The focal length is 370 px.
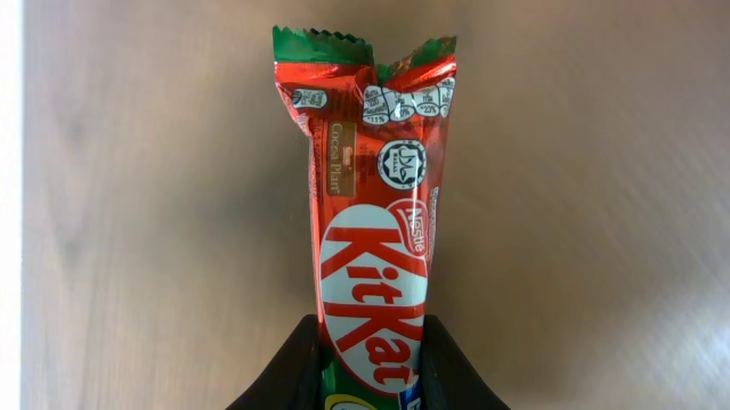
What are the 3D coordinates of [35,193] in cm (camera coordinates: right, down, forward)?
(-27.6, -1.1, 30.4)

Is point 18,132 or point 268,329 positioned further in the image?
point 18,132

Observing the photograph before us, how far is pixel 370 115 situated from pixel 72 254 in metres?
0.310

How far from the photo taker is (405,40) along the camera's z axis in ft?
0.434

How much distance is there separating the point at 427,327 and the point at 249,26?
0.510ft

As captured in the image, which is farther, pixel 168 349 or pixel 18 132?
pixel 18 132

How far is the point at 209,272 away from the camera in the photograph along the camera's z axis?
197 millimetres

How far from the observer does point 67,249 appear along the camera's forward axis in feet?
0.926

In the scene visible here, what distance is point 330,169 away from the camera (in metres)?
0.075

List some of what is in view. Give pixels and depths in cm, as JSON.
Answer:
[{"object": "red KitKat bar", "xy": [371, 229], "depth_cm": 7.4}]

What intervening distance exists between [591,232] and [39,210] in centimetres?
38.9

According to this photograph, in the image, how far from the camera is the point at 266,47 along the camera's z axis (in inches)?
6.51

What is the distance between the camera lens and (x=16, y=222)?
12.69 inches

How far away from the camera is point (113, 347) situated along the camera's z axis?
0.845 ft

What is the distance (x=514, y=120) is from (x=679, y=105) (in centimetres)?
4.1

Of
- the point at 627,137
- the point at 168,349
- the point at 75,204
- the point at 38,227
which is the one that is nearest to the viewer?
the point at 627,137

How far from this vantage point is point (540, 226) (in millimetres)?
115

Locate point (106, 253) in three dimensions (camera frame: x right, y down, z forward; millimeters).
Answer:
(-180, 33, 252)
